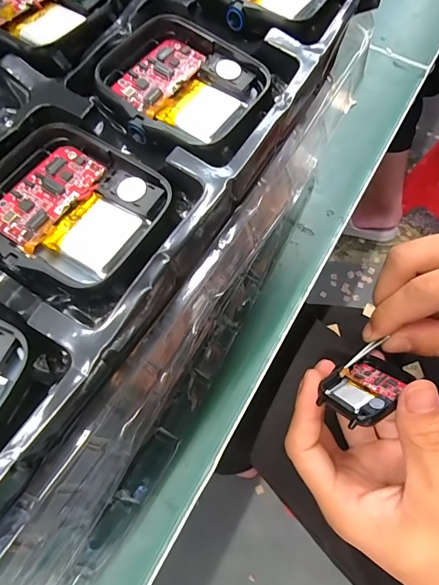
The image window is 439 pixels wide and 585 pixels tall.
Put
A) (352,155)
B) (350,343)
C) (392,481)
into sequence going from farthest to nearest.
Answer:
(350,343), (352,155), (392,481)

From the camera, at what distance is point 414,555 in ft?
0.57

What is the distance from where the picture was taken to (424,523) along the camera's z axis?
173 mm

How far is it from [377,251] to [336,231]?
886 millimetres

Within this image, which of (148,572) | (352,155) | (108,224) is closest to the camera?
(108,224)

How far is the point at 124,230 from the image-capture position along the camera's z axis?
0.09 meters

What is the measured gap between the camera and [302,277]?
0.21 meters

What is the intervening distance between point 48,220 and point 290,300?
0.478 feet

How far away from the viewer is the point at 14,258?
0.08 m

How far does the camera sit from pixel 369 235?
1.04 metres

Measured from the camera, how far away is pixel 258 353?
0.20 meters

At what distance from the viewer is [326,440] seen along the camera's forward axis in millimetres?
232

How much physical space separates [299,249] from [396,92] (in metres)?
0.15

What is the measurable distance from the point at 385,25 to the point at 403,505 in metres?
0.33

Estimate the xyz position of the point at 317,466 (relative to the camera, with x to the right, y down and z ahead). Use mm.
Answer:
(53, 94, 201)

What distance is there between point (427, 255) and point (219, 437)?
14.8 centimetres

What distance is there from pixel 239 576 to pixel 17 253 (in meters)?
0.87

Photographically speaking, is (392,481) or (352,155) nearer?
(392,481)

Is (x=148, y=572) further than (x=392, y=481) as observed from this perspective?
No

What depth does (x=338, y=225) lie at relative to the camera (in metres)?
0.23

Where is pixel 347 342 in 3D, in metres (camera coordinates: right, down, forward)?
(0.118, 0.046, 0.342)

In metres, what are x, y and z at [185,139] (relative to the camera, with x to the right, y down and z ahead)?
(-0.009, -0.040, 0.096)

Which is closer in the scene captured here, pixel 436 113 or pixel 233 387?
pixel 233 387
